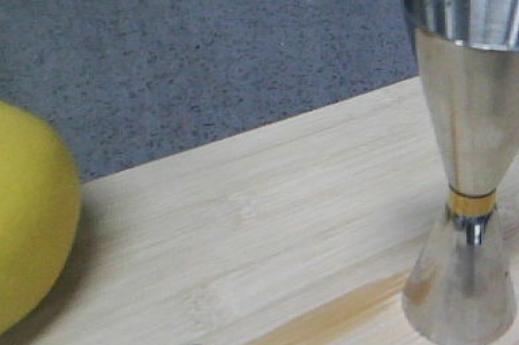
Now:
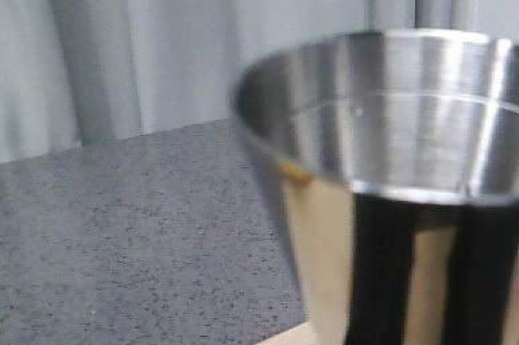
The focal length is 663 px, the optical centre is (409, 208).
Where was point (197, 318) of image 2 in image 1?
[370, 55]
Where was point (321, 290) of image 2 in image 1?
moved
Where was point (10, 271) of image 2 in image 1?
[205, 7]
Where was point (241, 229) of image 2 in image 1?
out of view
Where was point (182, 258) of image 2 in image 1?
[347, 6]
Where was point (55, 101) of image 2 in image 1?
out of view
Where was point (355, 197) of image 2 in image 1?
moved
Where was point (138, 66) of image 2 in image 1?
out of view
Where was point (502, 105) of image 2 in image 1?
moved
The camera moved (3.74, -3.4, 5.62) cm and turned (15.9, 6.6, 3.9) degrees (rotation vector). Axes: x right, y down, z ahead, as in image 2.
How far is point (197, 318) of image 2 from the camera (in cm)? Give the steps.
Same point in image 1: (370, 55)
Lens distortion: small
With the camera's turn undone = (370, 55) rotated by (-15.9, -6.6, -3.9) degrees = (290, 246)
Parallax in x = 290 − 197 = 93 px
Pixels from centre = 290 − 409 = -119 px
Depth = (focal length × move right − pixels from centre × move ahead) ÷ parallax = (663 × 3.74 − (-119) × 5.62) ÷ 93 = (2479.62 − (-668.78)) ÷ 93 = 3148.4 ÷ 93 = 33.9 cm
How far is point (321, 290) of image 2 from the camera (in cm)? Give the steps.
Same point in image 1: it moved, so can't triangulate
Estimated depth ≈ 7.4 cm
